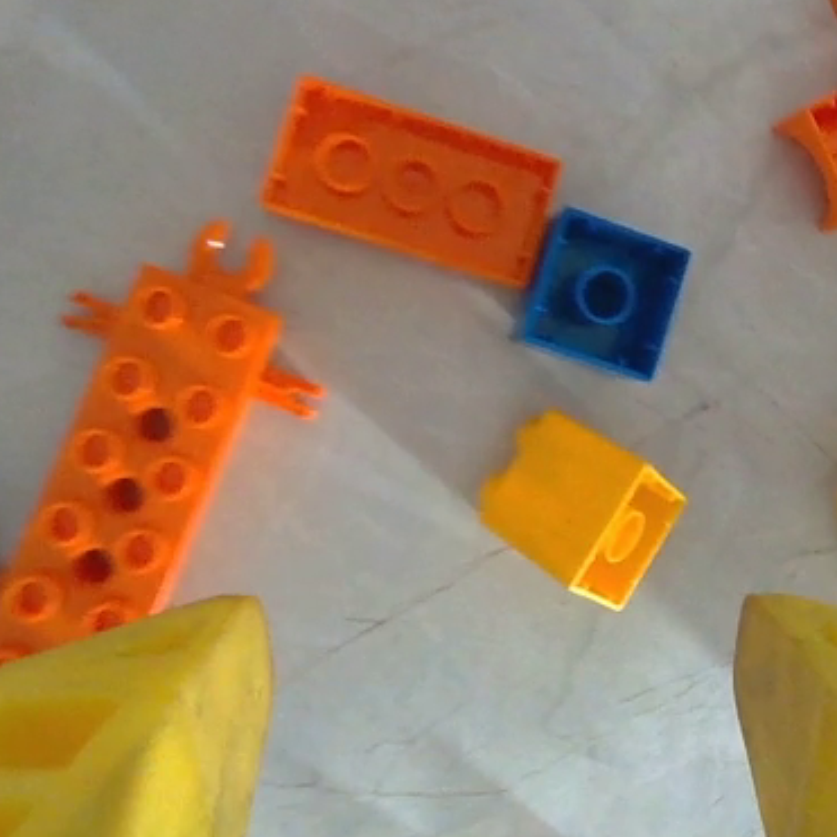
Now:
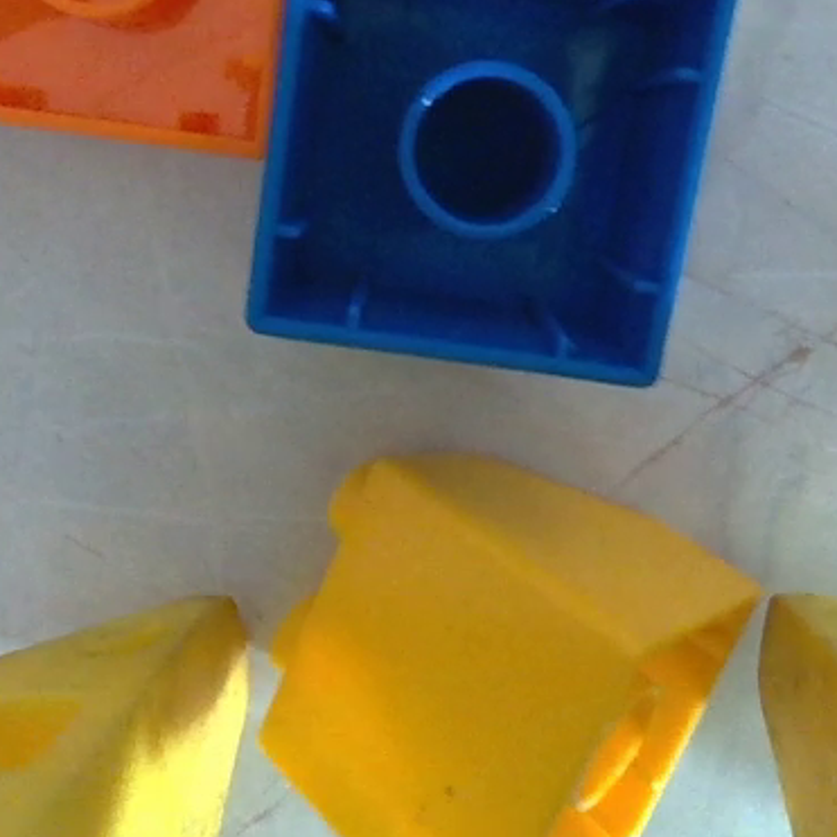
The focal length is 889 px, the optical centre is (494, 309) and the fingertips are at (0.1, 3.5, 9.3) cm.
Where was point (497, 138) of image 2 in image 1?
[601, 296]
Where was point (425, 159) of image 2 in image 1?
[585, 294]
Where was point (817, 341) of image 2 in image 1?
[712, 403]
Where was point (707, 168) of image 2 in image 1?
[677, 316]
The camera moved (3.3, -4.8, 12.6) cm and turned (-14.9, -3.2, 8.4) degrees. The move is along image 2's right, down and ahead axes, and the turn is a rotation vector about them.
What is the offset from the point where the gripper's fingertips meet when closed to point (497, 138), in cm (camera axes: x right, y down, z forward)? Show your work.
Same point in image 1: (601, 296)
Lens distortion: small
Corrected for the turn = (601, 296) rotated by (14.9, 3.2, -8.4) degrees = (637, 38)
Parallax in x = 637 − 497 = 140 px
Pixels from centre = 637 − 494 = 143 px
Depth = (focal length × move right − pixels from centre × move ahead) / parallax = (889 × 3.3 − 143 × 12.6) / 140 = (2933.7 − 1801.8) / 140 = 1131.9 / 140 = 8.1 cm
Right of the camera = (x − centre x) × depth / focal length = (497 − 494) × 8.1 / 889 = 0.0 cm
Down from the camera = (y − centre y) × depth / focal length = (138 − 309) × 8.1 / 889 = -1.6 cm
Offset = (right, down, depth) − fingertips = (0.0, -1.6, 8.1) − (0.1, 3.5, 9.3) = (-0.1, -5.1, -1.2) cm
Between the fingers? no
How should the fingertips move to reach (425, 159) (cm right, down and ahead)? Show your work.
Same point in image 1: (585, 294)
Lens distortion: small
Corrected for the turn = (585, 294) rotated by (14.9, 3.2, -8.4) degrees = (620, 38)
Parallax in x = 620 − 425 = 195 px
Pixels from centre = 620 − 494 = 126 px
Depth = (focal length × move right − pixels from centre × move ahead) / parallax = (889 × 3.3 − 126 × 12.6) / 195 = (2933.7 − 1587.6) / 195 = 1346.1 / 195 = 6.9 cm
Right of the camera = (x − centre x) × depth / focal length = (425 − 494) × 6.9 / 889 = -0.5 cm
Down from the camera = (y − centre y) × depth / focal length = (159 − 309) × 6.9 / 889 = -1.2 cm
Offset = (right, down, depth) − fingertips = (-0.5, -1.2, 6.9) − (0.1, 3.5, 9.3) = (-0.6, -4.7, -2.4) cm
Between the fingers? no
